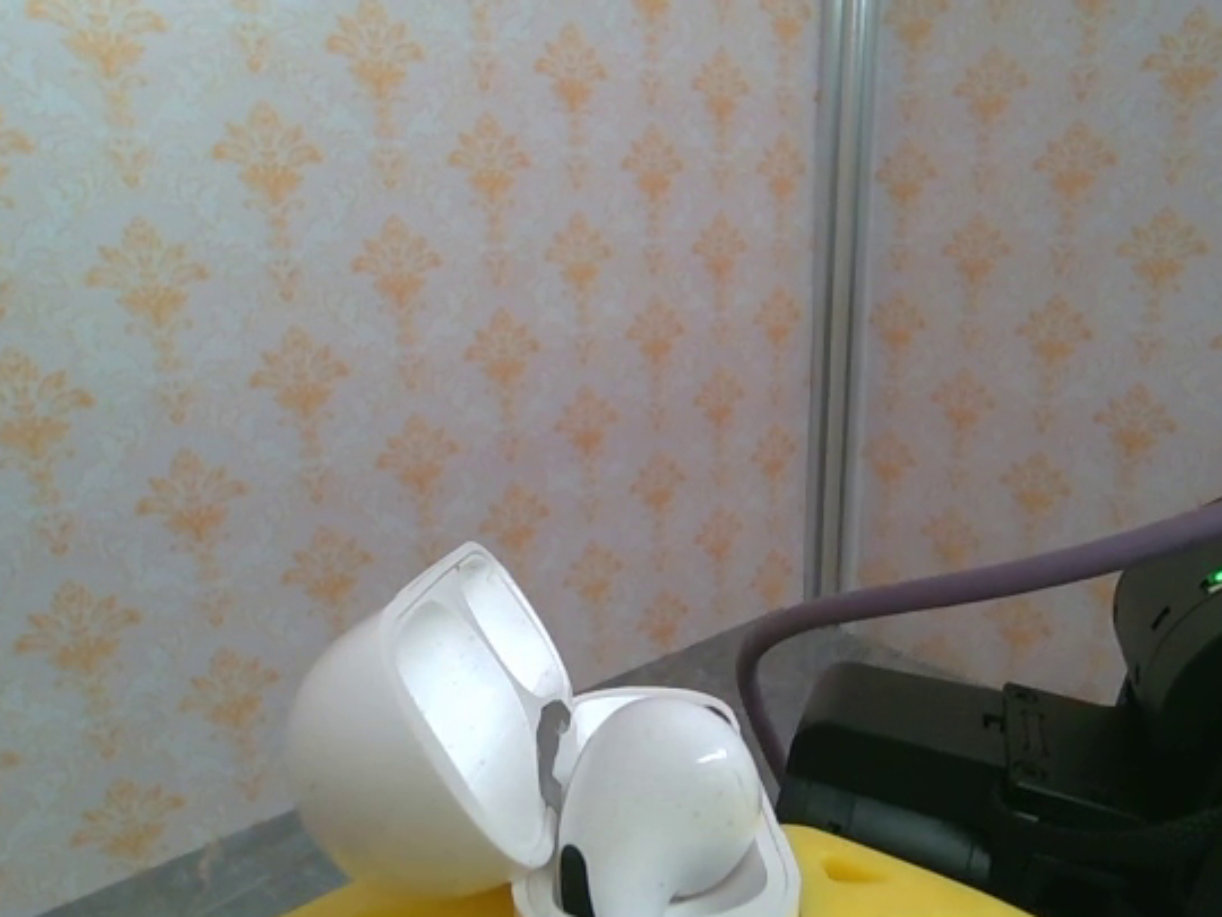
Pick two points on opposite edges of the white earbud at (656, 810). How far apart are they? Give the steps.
Actual size: about 1.6 cm
Edges: (562, 810), (761, 810)
Size in the image = 761 - 562 = 199 px
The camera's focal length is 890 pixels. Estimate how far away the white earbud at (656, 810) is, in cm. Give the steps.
Distance = focal length * actual size / size in the image = 890 * 1.6 / 199 = 7.2 cm
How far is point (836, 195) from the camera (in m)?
0.777
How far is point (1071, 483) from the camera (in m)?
0.707
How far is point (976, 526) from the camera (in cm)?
78.0
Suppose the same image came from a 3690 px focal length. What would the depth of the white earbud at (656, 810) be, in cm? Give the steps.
Distance = focal length * actual size / size in the image = 3690 * 1.6 / 199 = 29.7 cm
